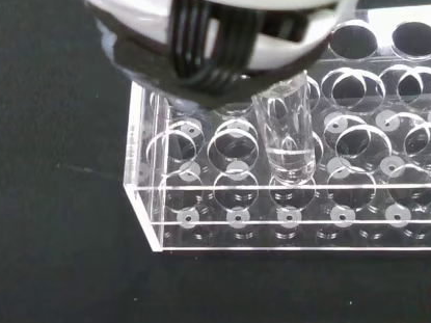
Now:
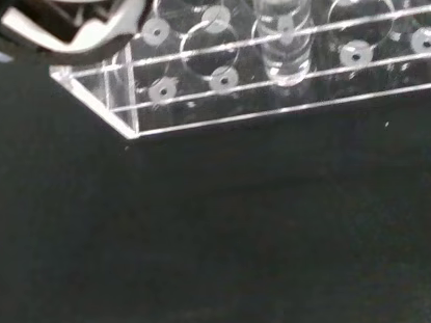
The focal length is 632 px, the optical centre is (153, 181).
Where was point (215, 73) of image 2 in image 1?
[234, 209]
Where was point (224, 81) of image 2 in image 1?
[238, 218]
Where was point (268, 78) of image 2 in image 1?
[275, 219]
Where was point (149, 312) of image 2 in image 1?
out of view
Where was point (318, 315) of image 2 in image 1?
out of view
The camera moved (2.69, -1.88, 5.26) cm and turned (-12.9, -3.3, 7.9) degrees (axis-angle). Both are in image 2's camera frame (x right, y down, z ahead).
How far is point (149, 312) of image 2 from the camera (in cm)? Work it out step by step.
Same point in image 1: out of view, so can't triangulate
Depth ~ 24.1 cm
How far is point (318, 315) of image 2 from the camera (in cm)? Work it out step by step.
Same point in image 1: out of view, so can't triangulate
Depth ~ 22.6 cm
